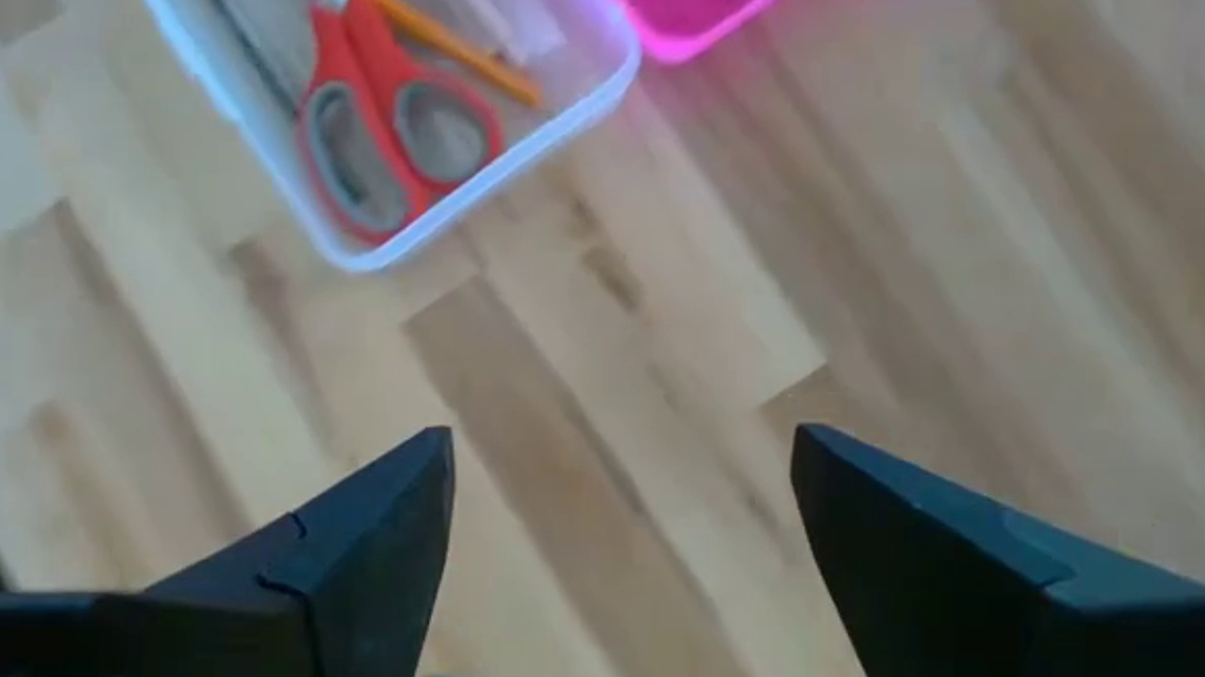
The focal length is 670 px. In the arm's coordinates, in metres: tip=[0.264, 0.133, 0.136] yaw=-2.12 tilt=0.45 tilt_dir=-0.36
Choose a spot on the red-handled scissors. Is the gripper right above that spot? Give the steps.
Red-handled scissors: pixel (399, 133)
Spot straight below the gripper: (630, 419)
Error right in the image ≈ -0.086 m
Error up in the image ≈ 0.107 m
Image right, in the arm's axes = (cos(yaw), sin(yaw)) = (cos(-2.12), sin(-2.12)) = (-0.522, -0.853)
Image up, in the arm's axes = (-sin(yaw), cos(yaw)) = (0.853, -0.522)
Move = error right × image right + error up × image up = -0.086 × (-0.522, -0.853) + 0.107 × (0.853, -0.522) = (0.136, 0.018) m
New position = tip + move = (0.264, 0.133) + (0.136, 0.018) = (0.400, 0.151) m
Distance to move = √(0.136² + 0.018²) = 0.137 m
Lined up (within 0.02 m)? 0.137 ≥ 0.02, so no
